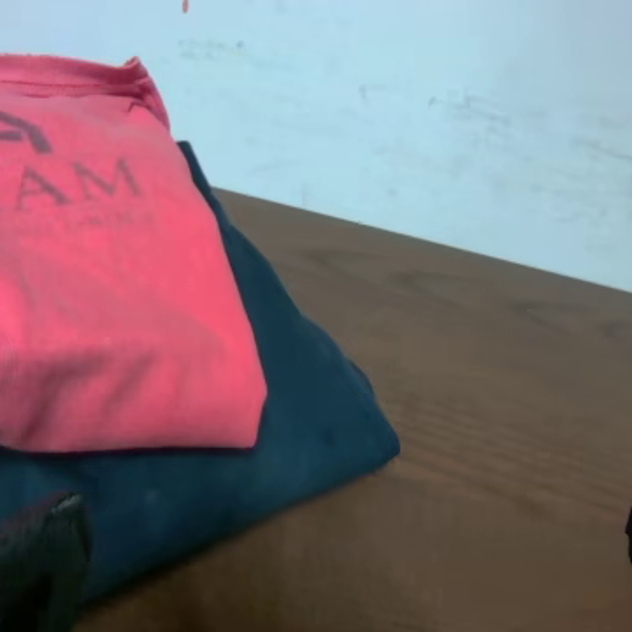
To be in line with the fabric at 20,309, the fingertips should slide 4.3 inches to the left.
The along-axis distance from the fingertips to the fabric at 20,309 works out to 3.7 inches.
